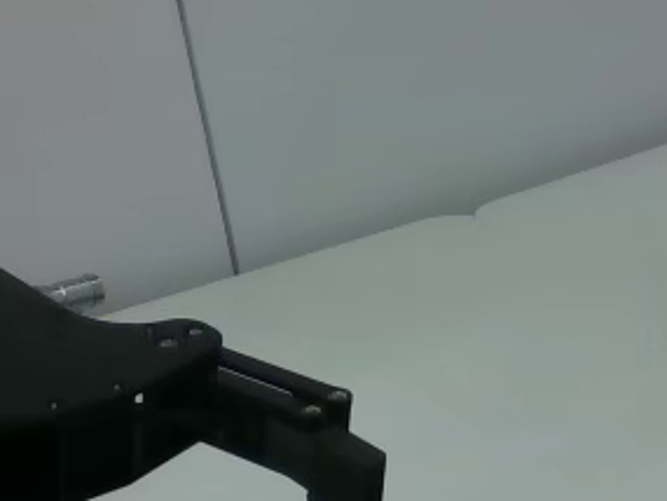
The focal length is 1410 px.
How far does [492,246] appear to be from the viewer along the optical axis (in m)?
0.879

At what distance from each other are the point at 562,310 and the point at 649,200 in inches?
7.45

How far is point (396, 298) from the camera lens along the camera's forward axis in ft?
2.696

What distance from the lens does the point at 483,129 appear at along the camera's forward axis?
3.221 ft

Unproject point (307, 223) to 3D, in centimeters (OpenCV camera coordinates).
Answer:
(-1.7, -1.8, 94.8)

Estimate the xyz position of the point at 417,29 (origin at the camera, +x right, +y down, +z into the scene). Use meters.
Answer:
(0.056, -0.146, 0.939)

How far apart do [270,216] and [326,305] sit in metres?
0.119

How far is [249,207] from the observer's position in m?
0.927

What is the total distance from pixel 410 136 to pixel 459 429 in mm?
359

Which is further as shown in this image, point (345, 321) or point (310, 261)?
point (310, 261)

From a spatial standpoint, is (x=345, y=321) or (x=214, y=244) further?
(x=214, y=244)

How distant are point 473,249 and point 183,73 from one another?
0.691 ft

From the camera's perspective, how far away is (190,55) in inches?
34.70

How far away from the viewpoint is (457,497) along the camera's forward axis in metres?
0.575

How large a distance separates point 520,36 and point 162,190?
0.886 feet

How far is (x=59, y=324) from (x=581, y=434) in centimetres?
30.3

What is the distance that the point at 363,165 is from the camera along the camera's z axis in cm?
95.1

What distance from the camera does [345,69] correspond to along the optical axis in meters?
0.926

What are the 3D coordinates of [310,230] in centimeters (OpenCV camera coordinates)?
(-1.6, -1.3, 94.9)

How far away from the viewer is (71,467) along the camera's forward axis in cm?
33.9

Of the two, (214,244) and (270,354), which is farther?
(214,244)
